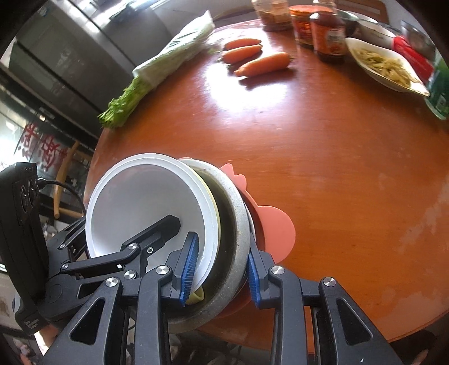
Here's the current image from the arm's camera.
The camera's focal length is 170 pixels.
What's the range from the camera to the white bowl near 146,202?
0.145 metres
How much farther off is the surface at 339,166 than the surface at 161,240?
0.032 metres
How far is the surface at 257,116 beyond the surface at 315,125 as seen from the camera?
0.036 metres
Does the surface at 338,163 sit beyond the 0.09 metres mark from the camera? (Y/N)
Y
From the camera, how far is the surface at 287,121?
0.197 metres
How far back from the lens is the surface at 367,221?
0.126 metres
